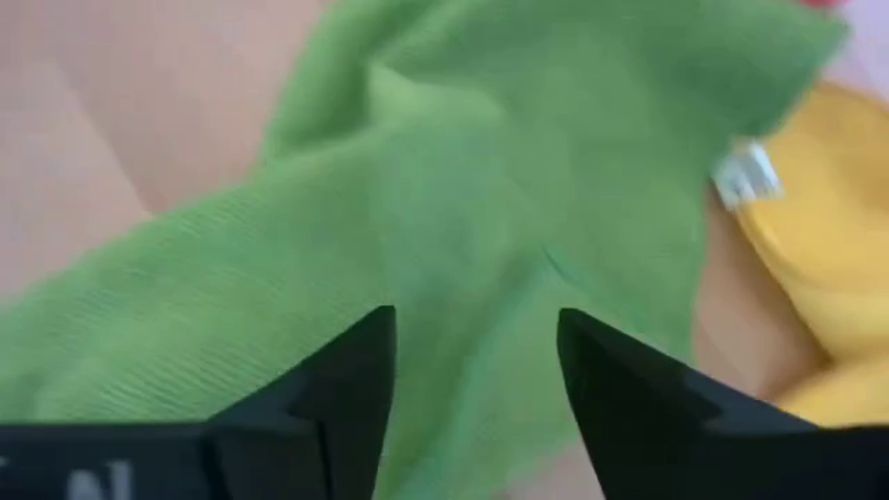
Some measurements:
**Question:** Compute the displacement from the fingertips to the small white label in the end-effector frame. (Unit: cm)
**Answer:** right 10.5 cm, up 2.2 cm, forward 7.4 cm

